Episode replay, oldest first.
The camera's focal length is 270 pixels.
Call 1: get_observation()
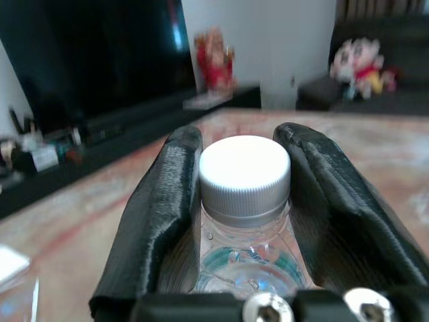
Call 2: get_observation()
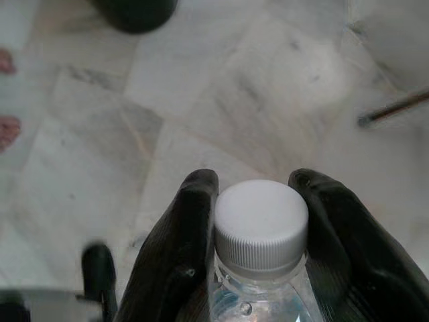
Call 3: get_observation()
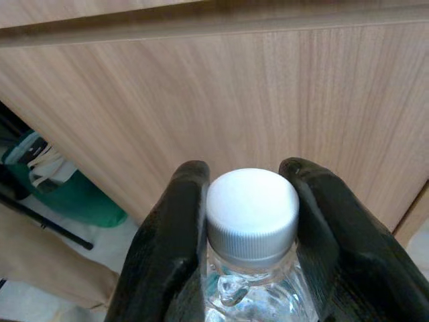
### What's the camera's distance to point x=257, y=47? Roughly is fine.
8 in

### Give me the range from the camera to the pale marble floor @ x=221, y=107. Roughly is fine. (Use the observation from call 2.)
28 in

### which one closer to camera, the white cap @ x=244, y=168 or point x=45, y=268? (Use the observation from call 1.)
the white cap @ x=244, y=168

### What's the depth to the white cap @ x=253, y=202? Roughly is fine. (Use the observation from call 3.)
3 in

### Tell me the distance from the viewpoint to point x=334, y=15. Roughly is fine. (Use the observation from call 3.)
6 in

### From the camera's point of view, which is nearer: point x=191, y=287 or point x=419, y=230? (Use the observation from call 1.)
point x=191, y=287

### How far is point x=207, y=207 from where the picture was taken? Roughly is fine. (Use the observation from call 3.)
3 in

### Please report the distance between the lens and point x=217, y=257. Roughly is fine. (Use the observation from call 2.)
3 in

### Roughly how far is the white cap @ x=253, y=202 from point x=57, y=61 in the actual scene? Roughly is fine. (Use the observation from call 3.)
13 in

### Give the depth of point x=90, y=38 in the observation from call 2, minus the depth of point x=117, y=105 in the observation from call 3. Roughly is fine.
19 in

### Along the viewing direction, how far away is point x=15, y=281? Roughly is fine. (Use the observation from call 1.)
12 in

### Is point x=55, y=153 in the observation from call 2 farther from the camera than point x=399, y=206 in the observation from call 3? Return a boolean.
true

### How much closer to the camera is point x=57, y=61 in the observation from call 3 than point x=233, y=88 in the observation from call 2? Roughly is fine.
16 in

